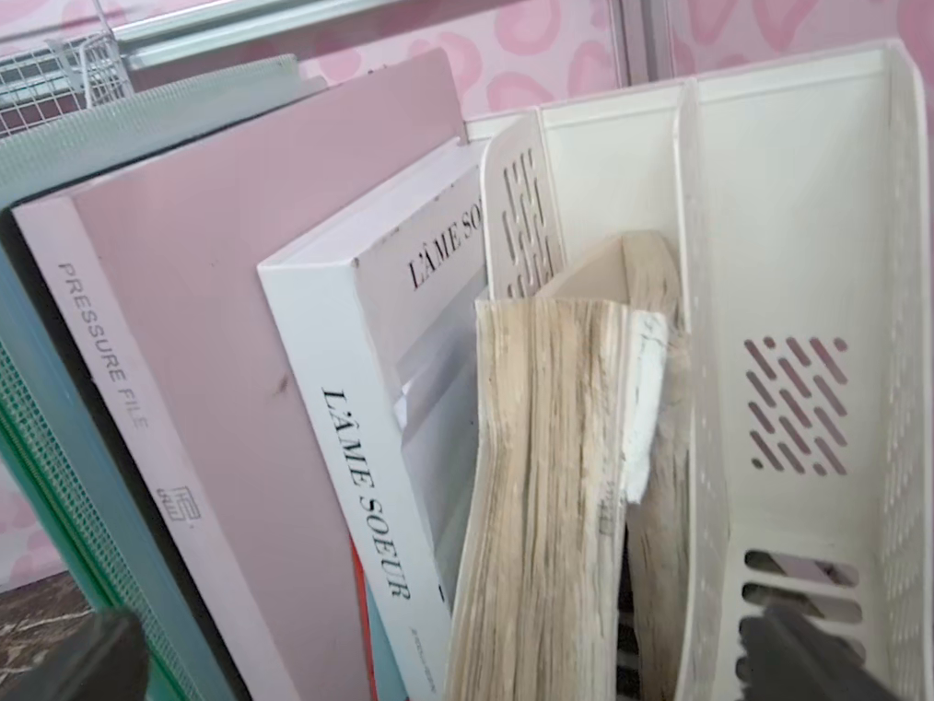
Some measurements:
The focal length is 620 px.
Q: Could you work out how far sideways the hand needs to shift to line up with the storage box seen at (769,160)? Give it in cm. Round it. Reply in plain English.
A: The side offset from the fingertips to the storage box seen at (769,160) works out to 16 centimeters right.
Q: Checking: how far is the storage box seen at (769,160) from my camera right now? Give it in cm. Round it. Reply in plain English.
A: The depth of the storage box seen at (769,160) is 30 centimeters.
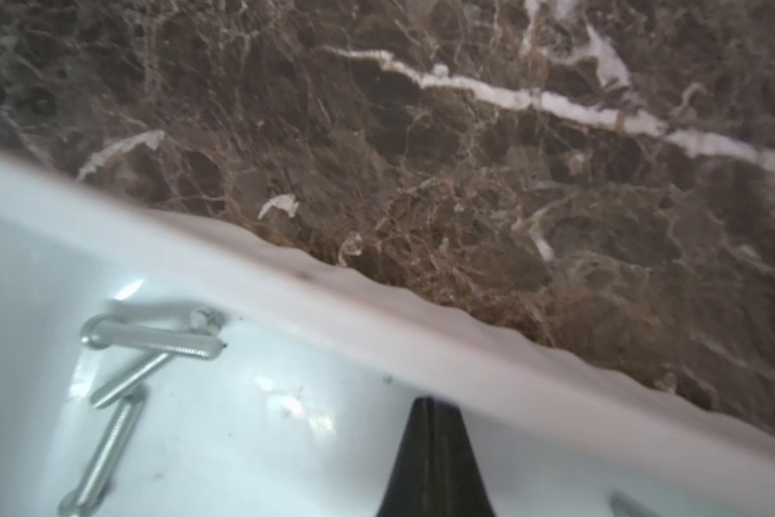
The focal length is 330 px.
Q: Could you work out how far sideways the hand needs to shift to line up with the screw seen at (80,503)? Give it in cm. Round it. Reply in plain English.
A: The side offset from the fingertips to the screw seen at (80,503) works out to 10 centimeters left.
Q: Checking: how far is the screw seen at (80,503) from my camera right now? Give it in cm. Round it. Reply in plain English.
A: The depth of the screw seen at (80,503) is 10 centimeters.
